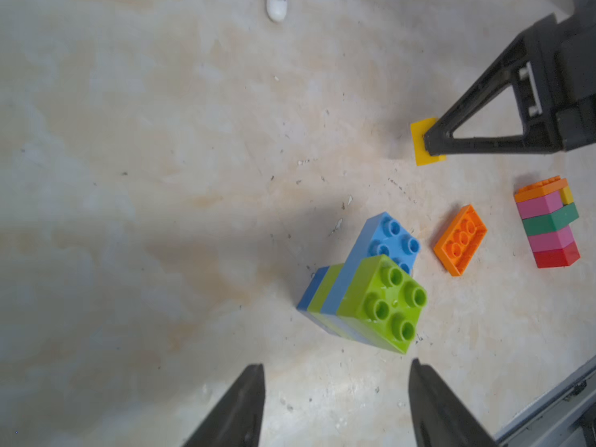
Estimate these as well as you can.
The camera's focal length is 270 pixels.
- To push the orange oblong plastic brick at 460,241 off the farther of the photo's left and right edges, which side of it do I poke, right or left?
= right
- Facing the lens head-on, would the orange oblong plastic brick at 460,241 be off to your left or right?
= left
